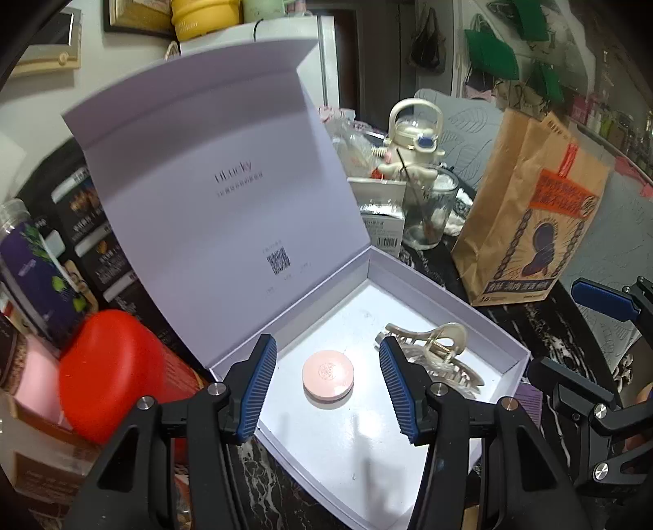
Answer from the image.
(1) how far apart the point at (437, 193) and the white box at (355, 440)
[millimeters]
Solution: 298 millimeters
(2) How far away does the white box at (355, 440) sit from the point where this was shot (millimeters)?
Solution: 197 millimeters
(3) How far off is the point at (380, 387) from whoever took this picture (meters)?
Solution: 0.23 meters
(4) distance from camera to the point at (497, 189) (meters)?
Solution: 0.21 meters
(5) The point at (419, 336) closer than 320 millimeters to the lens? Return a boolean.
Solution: True
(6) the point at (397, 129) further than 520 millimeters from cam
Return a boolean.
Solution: False
